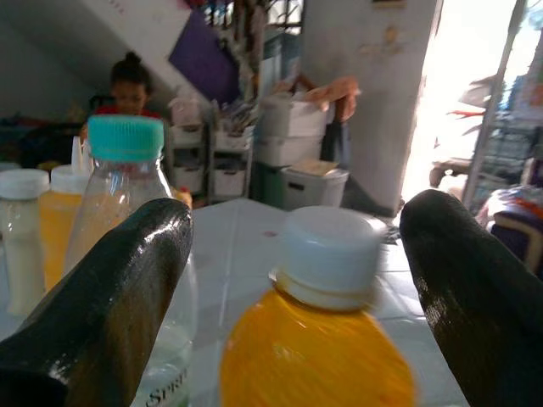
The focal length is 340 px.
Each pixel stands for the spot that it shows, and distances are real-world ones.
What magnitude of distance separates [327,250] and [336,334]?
22 millimetres

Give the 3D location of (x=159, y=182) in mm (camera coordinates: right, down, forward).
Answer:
(-50, -8, 155)

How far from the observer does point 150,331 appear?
0.08 metres

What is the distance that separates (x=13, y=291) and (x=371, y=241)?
14.85 inches

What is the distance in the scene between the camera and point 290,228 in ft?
0.28

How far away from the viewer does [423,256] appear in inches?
3.34

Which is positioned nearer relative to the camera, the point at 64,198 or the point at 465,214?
the point at 465,214

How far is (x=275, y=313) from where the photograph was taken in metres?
0.09

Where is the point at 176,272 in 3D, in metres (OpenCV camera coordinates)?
(-0.025, 0.019, 0.091)

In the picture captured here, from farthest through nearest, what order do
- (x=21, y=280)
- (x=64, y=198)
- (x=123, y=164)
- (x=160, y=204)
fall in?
(x=21, y=280) → (x=64, y=198) → (x=123, y=164) → (x=160, y=204)

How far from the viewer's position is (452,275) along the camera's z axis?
0.237 ft

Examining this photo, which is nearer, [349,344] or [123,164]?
[349,344]

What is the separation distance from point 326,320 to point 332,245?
0.02m

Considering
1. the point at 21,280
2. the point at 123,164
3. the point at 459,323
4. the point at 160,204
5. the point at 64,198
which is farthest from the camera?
the point at 21,280

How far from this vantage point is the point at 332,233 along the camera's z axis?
3.26 inches

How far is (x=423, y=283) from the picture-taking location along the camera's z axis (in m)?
0.09

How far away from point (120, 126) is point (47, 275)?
6.98 inches

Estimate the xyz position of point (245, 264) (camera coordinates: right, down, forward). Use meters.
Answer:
(-0.036, 0.094, 0.505)

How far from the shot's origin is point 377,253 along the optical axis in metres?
0.08

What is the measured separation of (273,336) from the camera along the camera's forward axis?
0.09 meters

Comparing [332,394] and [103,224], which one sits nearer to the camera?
[332,394]
